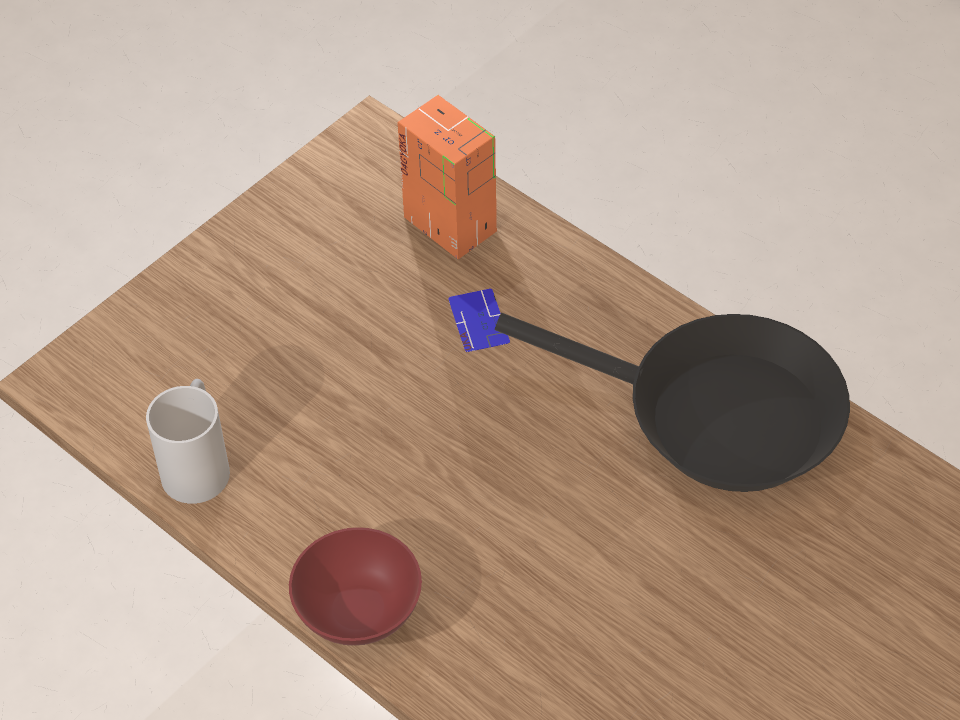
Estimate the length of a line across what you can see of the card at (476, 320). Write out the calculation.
Actual size ≈ 5.4 cm
Edges: (457, 327), (500, 313)
Size in pixels = √((500 - 457)² + (327 - 313)²) = 45 px
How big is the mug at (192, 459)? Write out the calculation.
Actual size ≈ 13.1 cm
Edges: (175, 387), (202, 501)
Size in pixels = √((202 - 175)² + (501 - 387)²) = 117 px
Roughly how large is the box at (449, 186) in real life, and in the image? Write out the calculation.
Actual size ≈ 19.1 cm
Edges: (444, 99), (453, 255)
Size in pixels = √((453 - 444)² + (255 - 99)²) = 156 px
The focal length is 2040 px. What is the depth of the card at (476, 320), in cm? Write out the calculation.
Depth = focal length × actual size / size in pixels = 2040 × 5.4 / 45 = 244.8 cm
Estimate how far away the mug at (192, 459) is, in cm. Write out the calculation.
Depth = focal length × actual size / size in pixels = 2040 × 13.1 / 117 = 228.4 cm
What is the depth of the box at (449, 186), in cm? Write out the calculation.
Depth = focal length × actual size / size in pixels = 2040 × 19.1 / 156 = 249.8 cm
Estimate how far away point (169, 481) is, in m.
2.217
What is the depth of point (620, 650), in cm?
211.5
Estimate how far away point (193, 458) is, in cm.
217.6
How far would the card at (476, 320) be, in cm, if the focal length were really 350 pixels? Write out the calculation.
Depth = focal length × actual size / size in pixels = 350 × 5.4 / 45 = 42.0 cm
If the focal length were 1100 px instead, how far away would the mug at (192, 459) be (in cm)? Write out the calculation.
Depth = focal length × actual size / size in pixels = 1100 × 13.1 / 117 = 123.2 cm
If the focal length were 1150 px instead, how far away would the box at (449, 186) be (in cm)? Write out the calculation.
Depth = focal length × actual size / size in pixels = 1150 × 19.1 / 156 = 140.8 cm
